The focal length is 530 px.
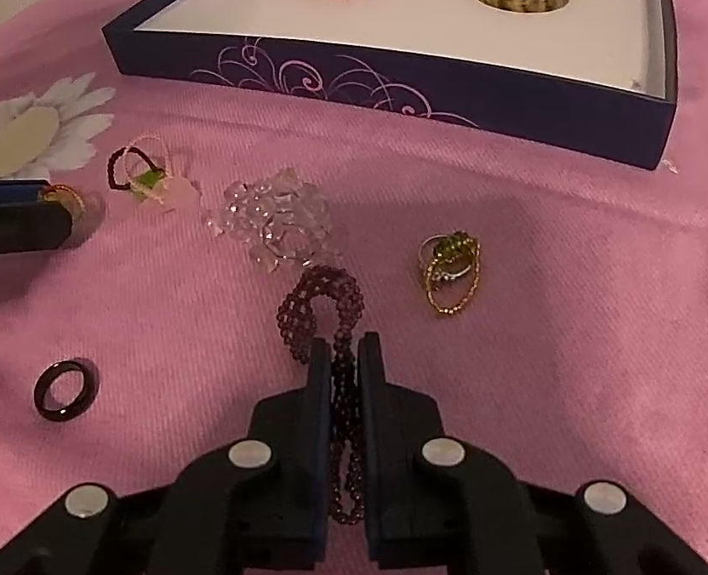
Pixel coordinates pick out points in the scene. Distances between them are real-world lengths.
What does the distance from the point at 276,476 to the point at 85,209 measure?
0.175 metres

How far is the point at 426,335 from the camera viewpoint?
0.492ft

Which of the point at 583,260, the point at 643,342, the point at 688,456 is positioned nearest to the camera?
the point at 688,456

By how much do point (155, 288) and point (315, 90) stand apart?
0.116 meters

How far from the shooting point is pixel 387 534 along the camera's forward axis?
2.82 inches

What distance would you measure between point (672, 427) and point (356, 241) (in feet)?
0.381

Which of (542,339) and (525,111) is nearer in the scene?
(542,339)

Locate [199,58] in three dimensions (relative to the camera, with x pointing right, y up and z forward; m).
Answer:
(-0.079, 0.116, 0.239)

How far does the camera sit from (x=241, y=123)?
227mm

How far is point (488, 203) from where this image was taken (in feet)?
0.581

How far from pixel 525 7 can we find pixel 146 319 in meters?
0.252

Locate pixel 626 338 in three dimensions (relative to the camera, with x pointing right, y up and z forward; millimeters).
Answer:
(79, -17, 138)

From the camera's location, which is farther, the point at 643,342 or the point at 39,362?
the point at 39,362

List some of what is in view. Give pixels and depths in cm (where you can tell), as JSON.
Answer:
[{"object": "dark red bead bracelet", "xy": [324, 308]}, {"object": "dark blue tray", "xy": [386, 80], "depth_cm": 20.2}, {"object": "clear crystal bracelet", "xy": [271, 216]}, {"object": "black ring", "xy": [66, 389]}]

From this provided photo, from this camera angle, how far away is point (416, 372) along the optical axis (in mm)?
143

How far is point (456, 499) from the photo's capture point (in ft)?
0.250

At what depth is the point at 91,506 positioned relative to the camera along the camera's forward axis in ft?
0.221

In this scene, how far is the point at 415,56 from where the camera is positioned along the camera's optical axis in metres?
0.185
